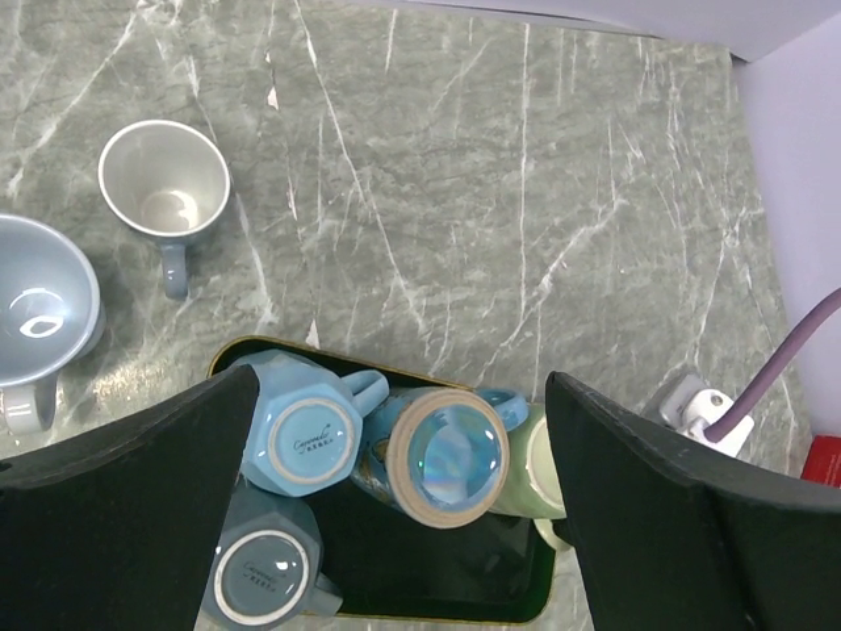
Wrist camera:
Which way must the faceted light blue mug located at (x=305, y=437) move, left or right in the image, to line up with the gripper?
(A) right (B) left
A

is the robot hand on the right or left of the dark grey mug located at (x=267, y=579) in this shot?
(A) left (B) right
B

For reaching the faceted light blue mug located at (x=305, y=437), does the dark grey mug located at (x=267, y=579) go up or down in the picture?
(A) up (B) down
A

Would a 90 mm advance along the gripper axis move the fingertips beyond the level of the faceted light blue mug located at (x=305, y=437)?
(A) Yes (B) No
A

